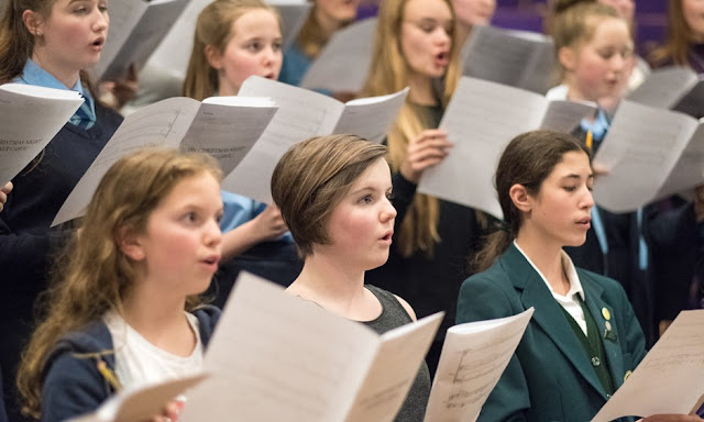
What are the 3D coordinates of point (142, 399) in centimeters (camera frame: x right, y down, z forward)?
(-31, 28, 354)

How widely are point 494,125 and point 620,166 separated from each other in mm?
720

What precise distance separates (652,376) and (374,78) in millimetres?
2965

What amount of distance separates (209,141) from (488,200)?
175 centimetres

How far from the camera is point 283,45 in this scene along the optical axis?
8719 mm

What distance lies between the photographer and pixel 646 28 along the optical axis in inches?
534

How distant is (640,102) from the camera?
8.98 metres

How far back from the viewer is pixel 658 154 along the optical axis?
786cm

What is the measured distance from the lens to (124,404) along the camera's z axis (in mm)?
3449

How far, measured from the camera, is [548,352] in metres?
5.88

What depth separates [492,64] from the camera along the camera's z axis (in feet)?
28.4

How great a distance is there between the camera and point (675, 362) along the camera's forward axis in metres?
5.46

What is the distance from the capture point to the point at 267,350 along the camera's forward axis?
12.8ft

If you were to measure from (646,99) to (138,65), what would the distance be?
2.17 meters

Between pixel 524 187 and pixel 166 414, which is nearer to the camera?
pixel 166 414

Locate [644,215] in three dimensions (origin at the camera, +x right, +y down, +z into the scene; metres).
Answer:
(1.07, 0.02, 8.78)

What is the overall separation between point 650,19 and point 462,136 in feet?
21.0

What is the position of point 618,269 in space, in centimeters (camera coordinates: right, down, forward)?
(94, 21, 846)

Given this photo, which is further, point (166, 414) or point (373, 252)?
point (373, 252)

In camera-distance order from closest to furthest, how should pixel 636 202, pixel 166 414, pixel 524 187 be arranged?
1. pixel 166 414
2. pixel 524 187
3. pixel 636 202

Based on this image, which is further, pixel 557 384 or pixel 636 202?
pixel 636 202

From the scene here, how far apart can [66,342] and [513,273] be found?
207 cm

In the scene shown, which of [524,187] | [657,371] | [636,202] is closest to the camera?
[657,371]
